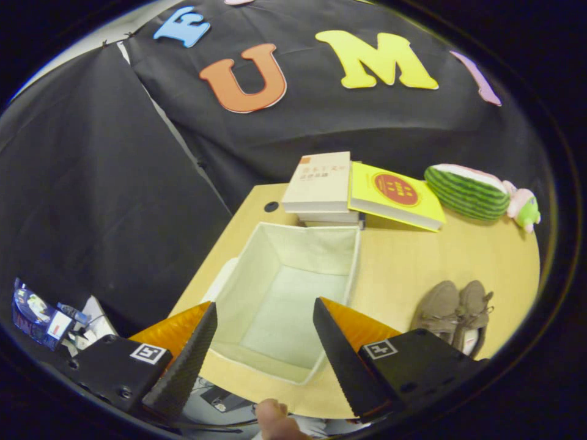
[request] How much distance separates the camera from the spot at pixel (334, 192)? Report lengths in mm.
[reply] approx. 470mm
[request] Along the camera's depth axis, how much farther is the spot at pixel (224, 155) than the spot at pixel (128, 186)? Report lengths in mm.
[reply] approx. 215mm
[request] Would you say the spot at pixel (332, 249) or the spot at pixel (192, 328) is farther from the camera?
[reply] the spot at pixel (332, 249)
[request] Depth of the spot at pixel (275, 340) from the viewer? Report lengths in mm.
[reply] approx. 329mm
[request] Please verify whether the lens is less than 300mm from the spot at pixel (389, 108). Write 1 for yes and 0 for no.
[reply] 0
